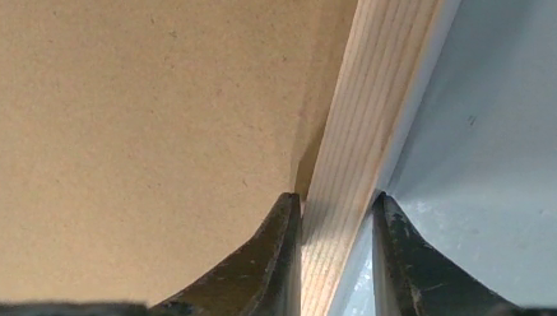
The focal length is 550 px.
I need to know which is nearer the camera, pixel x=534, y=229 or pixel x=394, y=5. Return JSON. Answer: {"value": "pixel x=394, y=5"}
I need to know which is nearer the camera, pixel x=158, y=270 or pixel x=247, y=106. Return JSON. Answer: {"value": "pixel x=247, y=106"}
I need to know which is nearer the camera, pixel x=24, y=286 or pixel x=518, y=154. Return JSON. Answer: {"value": "pixel x=518, y=154"}
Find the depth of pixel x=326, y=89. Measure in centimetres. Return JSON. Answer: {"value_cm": 13.5}
